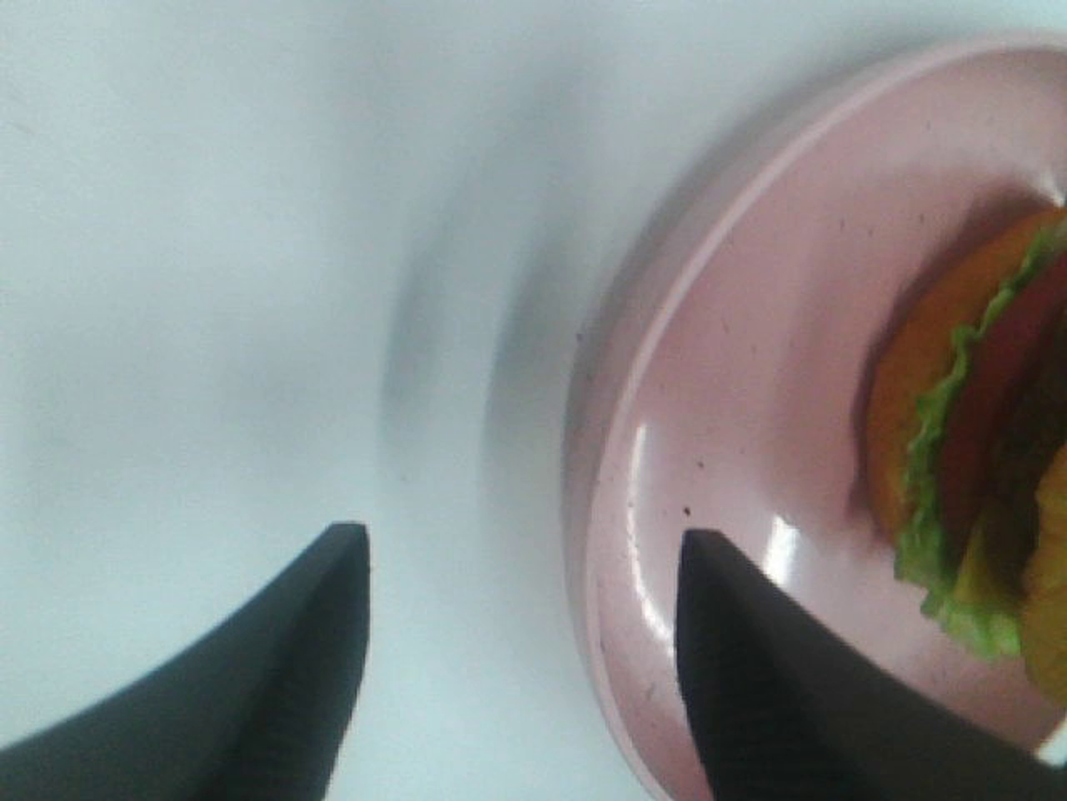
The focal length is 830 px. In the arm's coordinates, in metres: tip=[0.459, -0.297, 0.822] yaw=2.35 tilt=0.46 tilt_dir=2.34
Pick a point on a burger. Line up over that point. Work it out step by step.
Burger: pixel (986, 453)
Where the gripper would land: (396, 424)
Gap right in the image ≈ 0.108 m
Gap up in the image ≈ -0.005 m
Image right, in the arm's axes = (cos(yaw), sin(yaw)) = (cos(2.35), sin(2.35)) = (-0.703, 0.711)
Image up, in the arm's axes = (-sin(yaw), cos(yaw)) = (-0.711, -0.703)
Move = gap right · image right + gap up · image up = 0.108 · (-0.703, 0.711) + (-0.005) · (-0.711, -0.703) = (-0.072, 0.080) m
New position = tip + move = (0.459, -0.297) + (-0.072, 0.080) = (0.387, -0.217) m
Length of the move = √((-0.072)² + 0.080²) = 0.108 m
Lined up already (within 0.02 m)? 0.108 ≥ 0.02, so no
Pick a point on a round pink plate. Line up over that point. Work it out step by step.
Round pink plate: pixel (751, 351)
Where the gripper would land: (396, 424)
Gap right in the image ≈ 0.083 m
Gap up in the image ≈ 0.007 m
Image right, in the arm's axes = (cos(yaw), sin(yaw)) = (cos(2.35), sin(2.35)) = (-0.703, 0.711)
Image up, in the arm's axes = (-sin(yaw), cos(yaw)) = (-0.711, -0.703)
Move = gap right · image right + gap up · image up = 0.083 · (-0.703, 0.711) + 0.007 · (-0.711, -0.703) = (-0.063, 0.054) m
New position = tip + move = (0.459, -0.297) + (-0.063, 0.054) = (0.396, -0.243) m
Length of the move = √((-0.063)² + 0.054²) = 0.083 m
Lined up already (within 0.02 m)? 0.083 ≥ 0.02, so no
